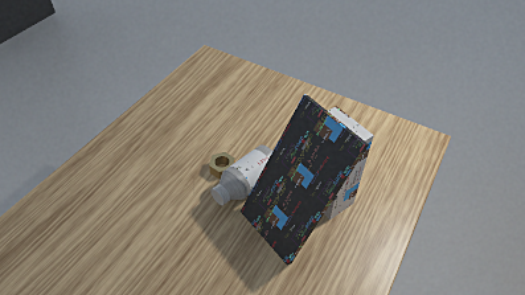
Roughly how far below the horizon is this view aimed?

47°

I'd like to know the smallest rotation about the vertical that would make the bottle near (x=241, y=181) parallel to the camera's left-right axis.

45°

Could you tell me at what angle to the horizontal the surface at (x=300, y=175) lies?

59°

